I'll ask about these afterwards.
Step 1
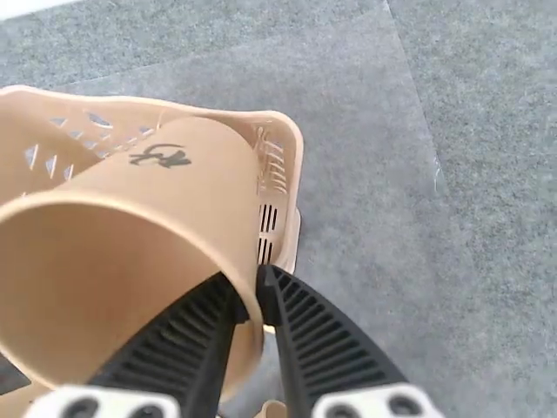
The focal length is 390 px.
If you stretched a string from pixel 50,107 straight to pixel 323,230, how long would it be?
approx. 208 millimetres
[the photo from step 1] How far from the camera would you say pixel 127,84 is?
approx. 364 millimetres
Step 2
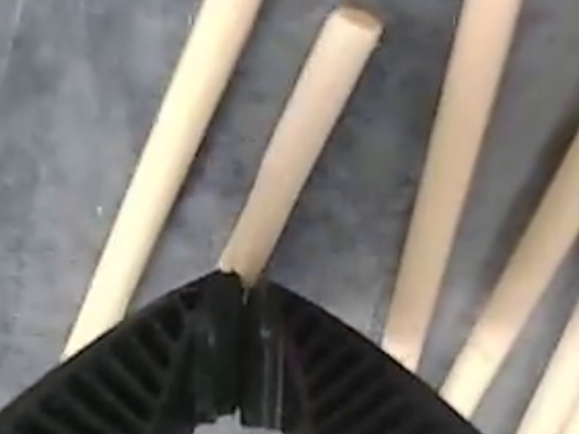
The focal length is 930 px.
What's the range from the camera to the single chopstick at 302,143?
approx. 108 millimetres
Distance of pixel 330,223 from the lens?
approx. 119 millimetres
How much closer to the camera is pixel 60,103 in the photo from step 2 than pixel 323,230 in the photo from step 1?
217 millimetres
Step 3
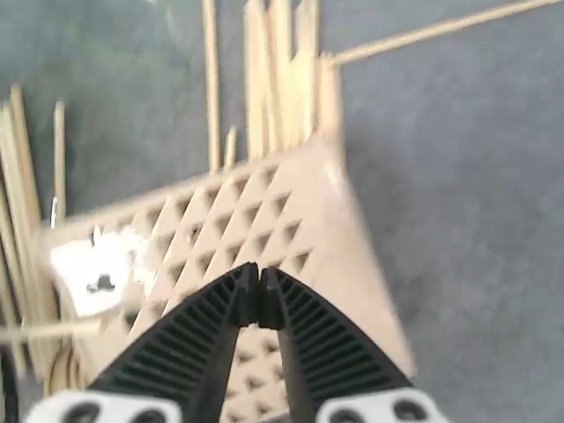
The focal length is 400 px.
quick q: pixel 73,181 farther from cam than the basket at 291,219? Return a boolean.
true
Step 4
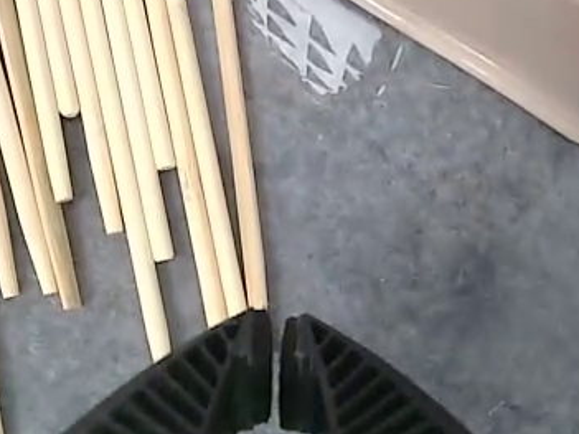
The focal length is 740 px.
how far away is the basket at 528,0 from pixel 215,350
approx. 109 millimetres
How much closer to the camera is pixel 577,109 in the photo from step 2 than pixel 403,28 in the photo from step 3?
176 millimetres
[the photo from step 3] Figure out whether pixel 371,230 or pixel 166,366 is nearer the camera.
pixel 166,366
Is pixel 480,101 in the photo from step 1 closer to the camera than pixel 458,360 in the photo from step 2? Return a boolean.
false
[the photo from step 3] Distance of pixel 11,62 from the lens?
approx. 269 millimetres
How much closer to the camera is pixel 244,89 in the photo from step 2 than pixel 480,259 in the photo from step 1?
209 millimetres
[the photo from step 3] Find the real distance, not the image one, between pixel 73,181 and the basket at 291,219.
approx. 162 millimetres
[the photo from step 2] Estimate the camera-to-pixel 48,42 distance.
approx. 103 millimetres
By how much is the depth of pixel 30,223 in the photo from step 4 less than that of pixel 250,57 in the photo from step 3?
73 millimetres
